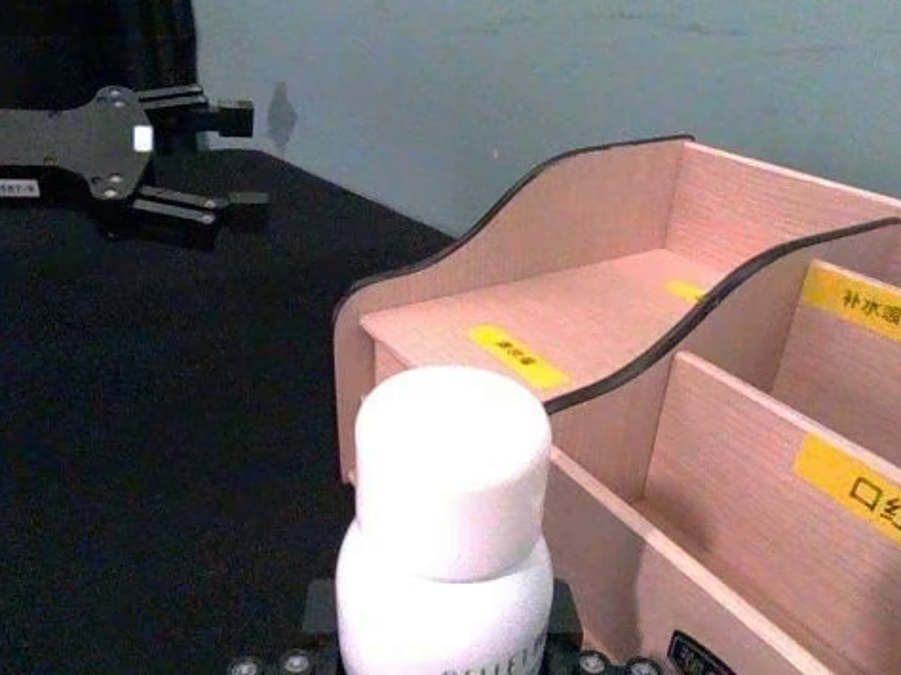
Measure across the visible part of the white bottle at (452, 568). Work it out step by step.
Real size ≈ 3.8 cm
Endpoints: (336, 570), (549, 567)
Size in pixels = √((549 − 336)² + (570 − 567)²) = 213 px
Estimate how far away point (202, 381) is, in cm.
42.0
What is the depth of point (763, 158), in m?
0.397
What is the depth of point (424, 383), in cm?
12.7
